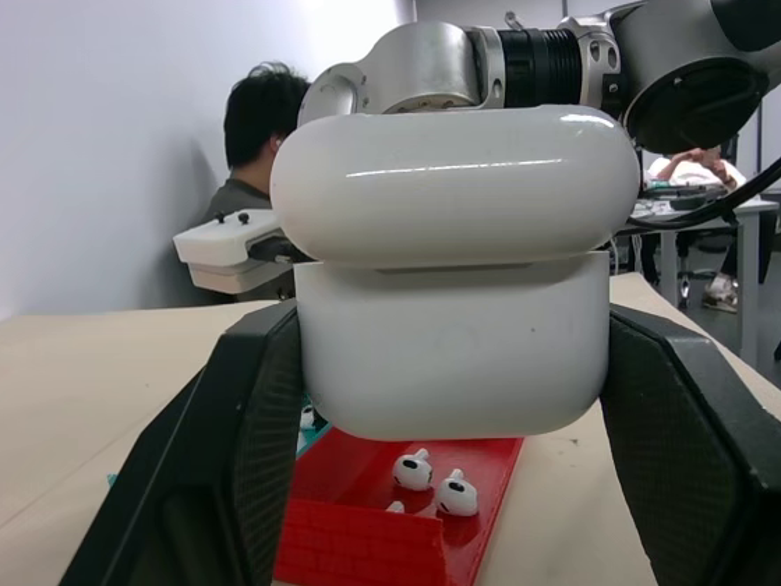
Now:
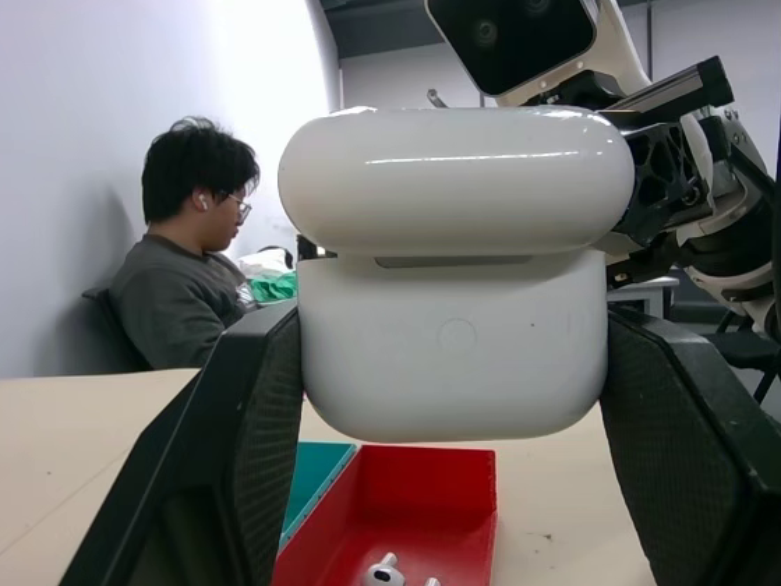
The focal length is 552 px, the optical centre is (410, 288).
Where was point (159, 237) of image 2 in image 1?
[240, 182]
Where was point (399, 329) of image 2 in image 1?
moved
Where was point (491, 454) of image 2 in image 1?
hidden
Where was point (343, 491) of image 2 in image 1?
hidden
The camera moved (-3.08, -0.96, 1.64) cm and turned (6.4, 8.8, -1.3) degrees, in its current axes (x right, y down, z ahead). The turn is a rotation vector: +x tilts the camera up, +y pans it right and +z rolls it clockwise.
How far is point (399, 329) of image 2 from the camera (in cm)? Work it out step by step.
Match in image 1: it moved, so can't triangulate
Depth ~ 8.5 cm
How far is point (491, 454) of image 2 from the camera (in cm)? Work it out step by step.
Match in image 1: hidden, so can't triangulate
Depth ~ 29.7 cm
